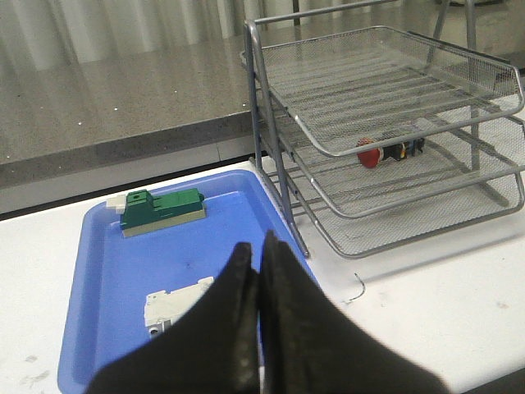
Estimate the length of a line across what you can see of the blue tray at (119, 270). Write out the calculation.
Real size ≈ 27.3 cm
Edges: (69, 309), (273, 206)
Size in the image = √((273 - 69)² + (309 - 206)²) = 229 px
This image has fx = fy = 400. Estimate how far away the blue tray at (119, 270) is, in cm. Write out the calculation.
Depth = focal length × real size / size in the image = 400 × 27.3 / 229 = 47.7 cm
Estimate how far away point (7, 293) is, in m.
0.514
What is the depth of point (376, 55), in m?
0.669
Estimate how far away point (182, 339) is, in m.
0.070
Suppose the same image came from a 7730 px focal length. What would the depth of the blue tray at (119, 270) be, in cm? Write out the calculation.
Depth = focal length × real size / size in the image = 7730 × 27.3 / 229 = 921.5 cm
